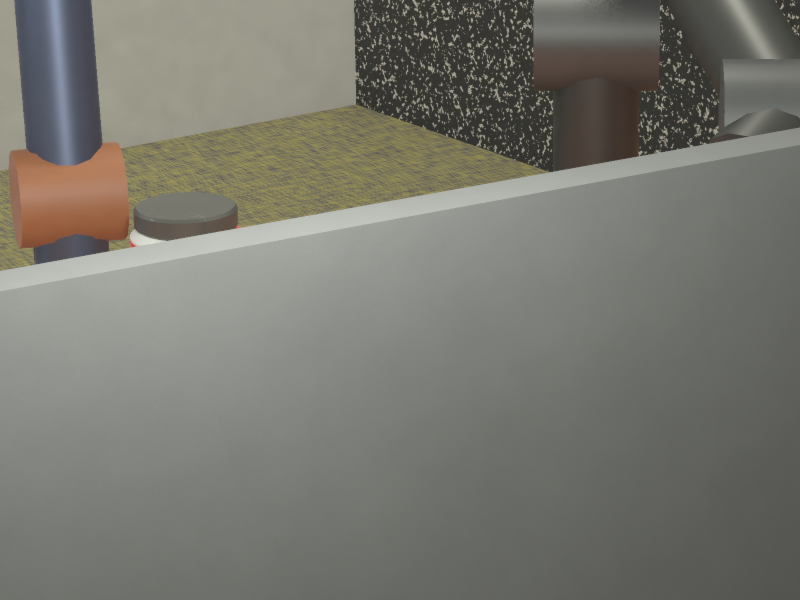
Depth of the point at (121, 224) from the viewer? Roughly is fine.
around 1.9 m
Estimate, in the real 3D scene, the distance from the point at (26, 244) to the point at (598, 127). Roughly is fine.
around 0.5 m
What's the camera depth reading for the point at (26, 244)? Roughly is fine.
around 1.9 m
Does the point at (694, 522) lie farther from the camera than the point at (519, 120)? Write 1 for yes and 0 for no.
0
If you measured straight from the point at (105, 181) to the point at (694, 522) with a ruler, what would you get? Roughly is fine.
around 0.9 m
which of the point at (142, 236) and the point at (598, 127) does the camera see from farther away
the point at (598, 127)
